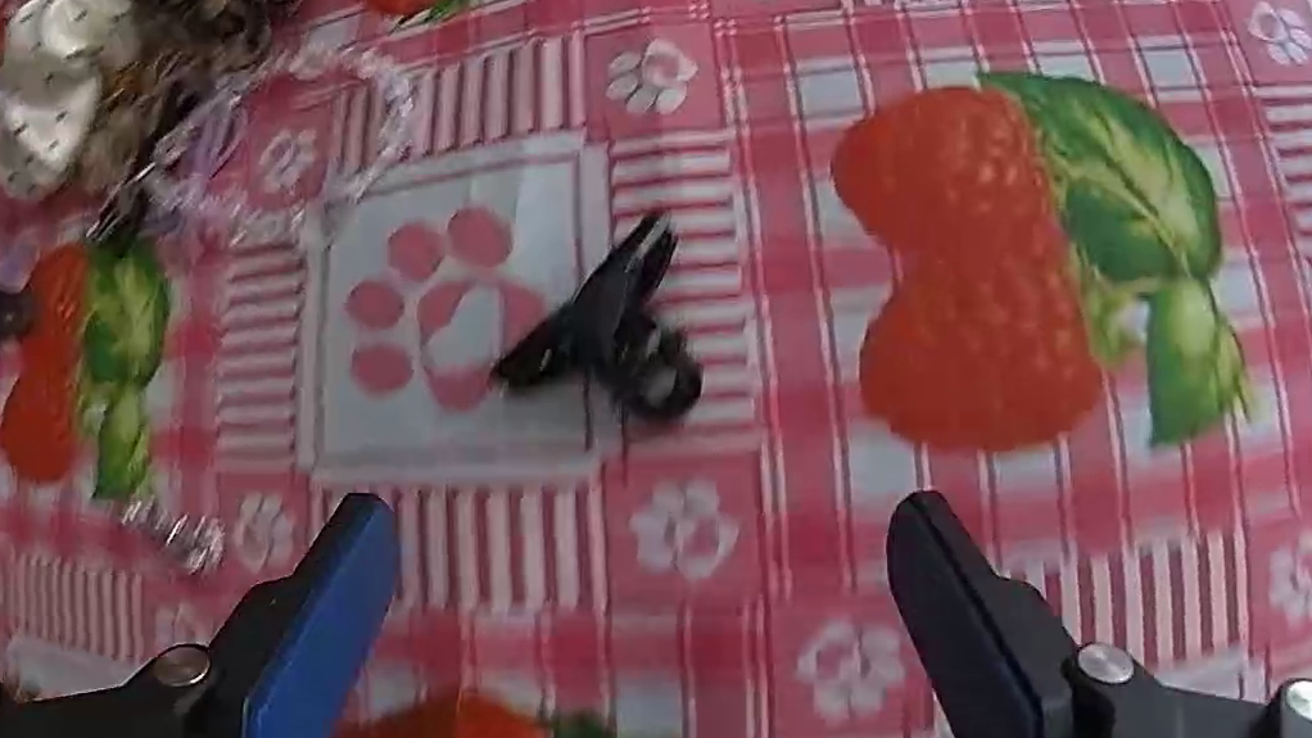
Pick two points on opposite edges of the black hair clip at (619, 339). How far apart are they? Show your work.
Real span ≈ 3.0 cm
Edges: (575, 294), (687, 410)
Apparent span = √((687 - 575)² + (410 - 294)²) = 161 px
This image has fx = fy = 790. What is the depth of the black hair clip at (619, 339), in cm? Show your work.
Depth = focal length × real span / apparent span = 790 × 3.0 / 161 = 14.7 cm
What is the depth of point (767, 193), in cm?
15.7
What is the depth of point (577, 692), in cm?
13.8
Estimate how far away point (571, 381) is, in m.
0.15
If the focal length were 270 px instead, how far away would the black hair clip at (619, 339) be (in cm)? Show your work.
Depth = focal length × real span / apparent span = 270 × 3.0 / 161 = 5.0 cm
